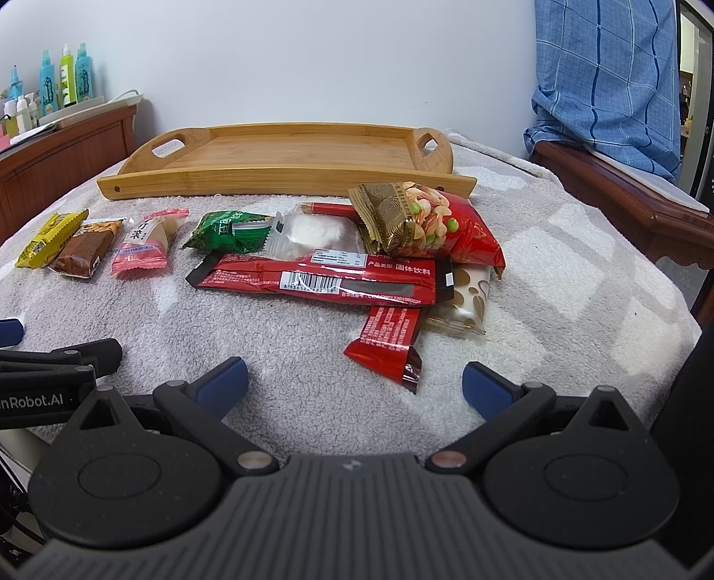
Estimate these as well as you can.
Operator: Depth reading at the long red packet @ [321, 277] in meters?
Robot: roughly 0.172 metres
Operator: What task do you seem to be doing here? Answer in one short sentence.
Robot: I seem to be picking up snack packets, perhaps to put them on the wooden tray.
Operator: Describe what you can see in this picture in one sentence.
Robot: Several colourful snack packets lie on a grey and white fabric-covered table in front of an empty wooden tray, with black gripper parts in the foreground.
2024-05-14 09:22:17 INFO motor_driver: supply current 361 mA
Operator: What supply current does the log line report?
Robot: 361 mA
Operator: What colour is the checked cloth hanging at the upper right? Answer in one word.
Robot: Blue
